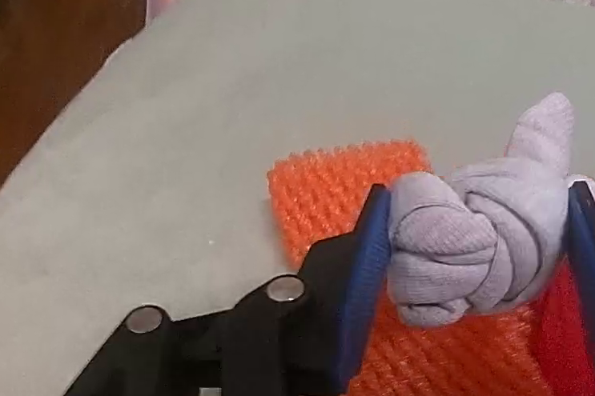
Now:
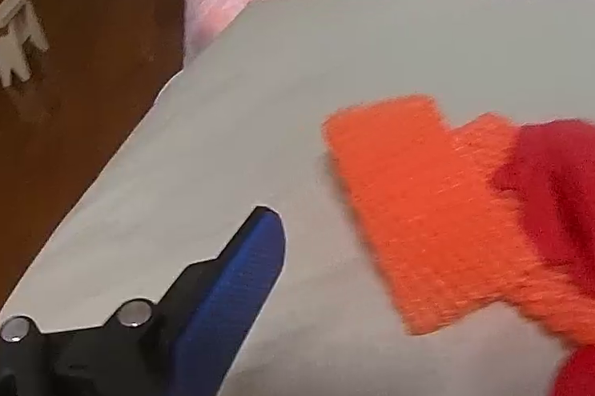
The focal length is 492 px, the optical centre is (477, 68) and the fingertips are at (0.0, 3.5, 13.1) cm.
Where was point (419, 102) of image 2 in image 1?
[403, 151]
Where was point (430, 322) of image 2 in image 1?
out of view
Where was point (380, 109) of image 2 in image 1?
[351, 159]
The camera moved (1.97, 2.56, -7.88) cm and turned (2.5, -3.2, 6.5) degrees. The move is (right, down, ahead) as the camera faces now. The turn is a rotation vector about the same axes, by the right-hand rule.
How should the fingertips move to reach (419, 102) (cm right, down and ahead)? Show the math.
In image 1: (403, 151)
Lens distortion: small
Corrected for the turn = (403, 151) rotated by (-2.5, 3.2, -6.5) degrees = (441, 179)
Parallax in y = 179 − 102 = 77 px
Pixels from centre = 179 − 68 = 111 px
Depth = (focal length × move down − pixels from centre × move ahead) ÷ parallax = (492 × 2.56 − 111 × (-7.88)) ÷ 77 = (1259.52 − (-874.68)) ÷ 77 = 2134.2 ÷ 77 = 27.7 cm
Right of the camera = (x − centre x) × depth ÷ focal length = (419 − 477) × 27.7 ÷ 492 = -3.3 cm
Down from the camera = (y − centre y) × depth ÷ focal length = (102 − 68) × 27.7 ÷ 492 = 1.9 cm
From the fingertips = (right, down, depth) − fingertips = (-3.3, 1.9, 27.7) − (0.0, 3.5, 13.1) = (-3.3, -1.6, 14.6) cm
Is that point where the fingertips would close? no
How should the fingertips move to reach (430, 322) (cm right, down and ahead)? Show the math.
In image 1: out of view, so can't triangulate
Estimated depth ≈ 19.2 cm
Right of the camera ≈ -2.1 cm
Down from the camera ≈ 11.0 cm
From the fingertips = (right, down, depth) − fingertips = (-2.1, 11.0, 19.2) − (0.0, 3.5, 13.1) = (-2.1, 7.5, 6.1) cm
Is that point where the fingertips would close? no
